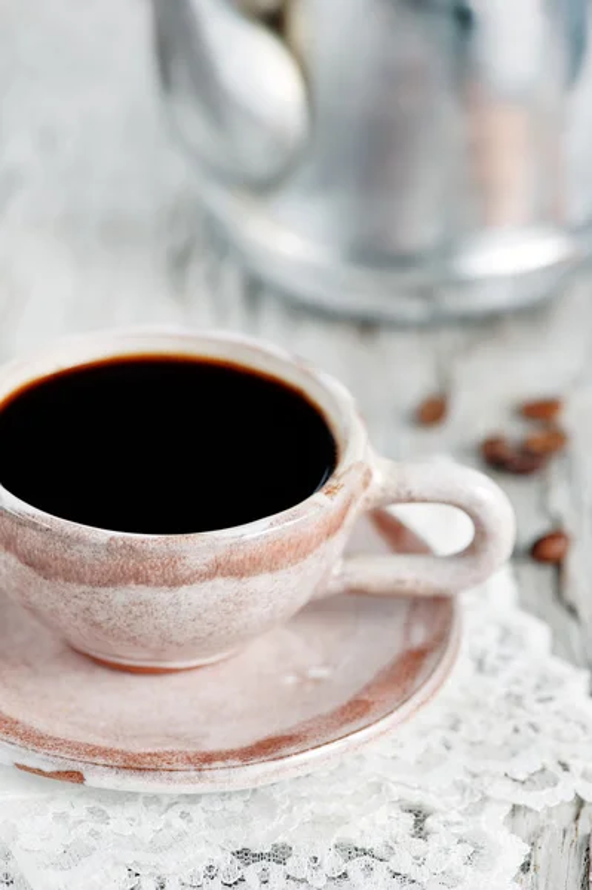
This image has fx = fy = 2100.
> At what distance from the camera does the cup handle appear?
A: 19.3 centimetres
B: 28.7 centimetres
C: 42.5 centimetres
C
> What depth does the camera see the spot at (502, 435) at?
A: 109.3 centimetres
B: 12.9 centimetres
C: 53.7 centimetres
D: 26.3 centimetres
C
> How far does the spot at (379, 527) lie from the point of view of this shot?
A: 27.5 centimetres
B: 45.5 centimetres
B
